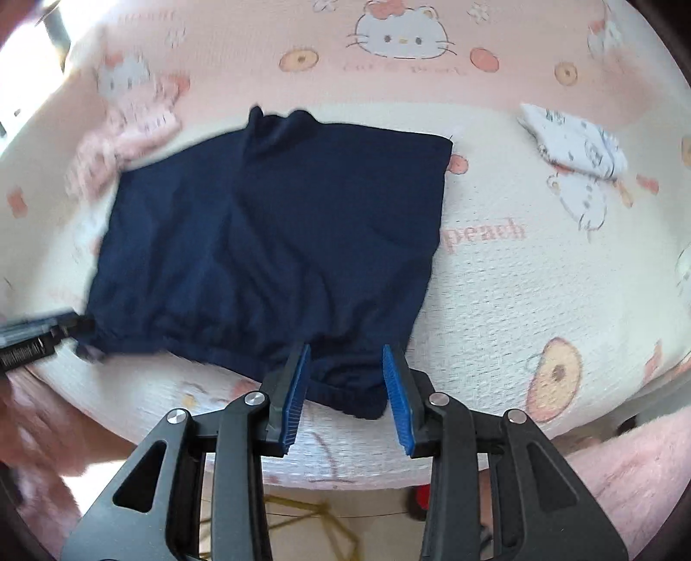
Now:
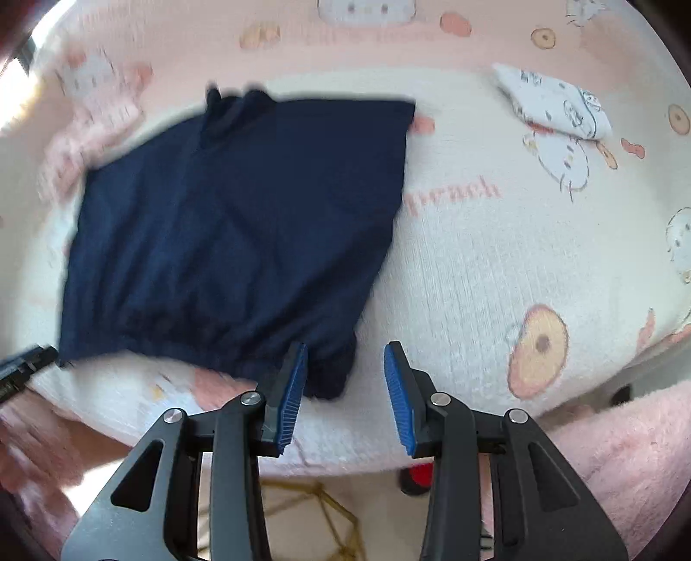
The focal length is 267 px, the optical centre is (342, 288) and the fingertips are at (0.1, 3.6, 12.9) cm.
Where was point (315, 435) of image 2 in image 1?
[350, 451]
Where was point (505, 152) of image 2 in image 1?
[531, 193]
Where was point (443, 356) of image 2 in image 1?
[472, 383]
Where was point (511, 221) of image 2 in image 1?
[535, 259]
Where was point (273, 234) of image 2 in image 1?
[316, 256]
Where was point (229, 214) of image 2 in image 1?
[273, 231]
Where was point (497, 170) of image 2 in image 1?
[524, 211]
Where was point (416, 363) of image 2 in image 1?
[448, 388]
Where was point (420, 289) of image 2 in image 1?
[454, 322]
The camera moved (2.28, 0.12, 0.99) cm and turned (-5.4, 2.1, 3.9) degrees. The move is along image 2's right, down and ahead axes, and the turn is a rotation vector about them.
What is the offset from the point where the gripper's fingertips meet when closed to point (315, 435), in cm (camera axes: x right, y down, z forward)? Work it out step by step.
Match in image 1: (350, 451)
Lens distortion: too large to triangulate
Estimated depth ≈ 13.6 cm
Right of the camera ≈ -1.6 cm
Down from the camera ≈ 8.5 cm
Offset = (right, down, depth) - fingertips = (-1.6, 8.5, 13.6) - (0.1, 3.6, 12.9) = (-1.7, 4.9, 0.7) cm
Between the fingers? no
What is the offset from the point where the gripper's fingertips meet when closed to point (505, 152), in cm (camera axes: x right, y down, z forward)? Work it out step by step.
Match in image 1: (531, 193)
Lens distortion: too large to triangulate
Estimated depth ≈ 20.5 cm
Right of the camera ≈ 16.3 cm
Down from the camera ≈ -13.7 cm
Offset = (right, down, depth) - fingertips = (16.3, -13.7, 20.5) - (0.1, 3.6, 12.9) = (16.2, -17.3, 7.6) cm
Between the fingers? no
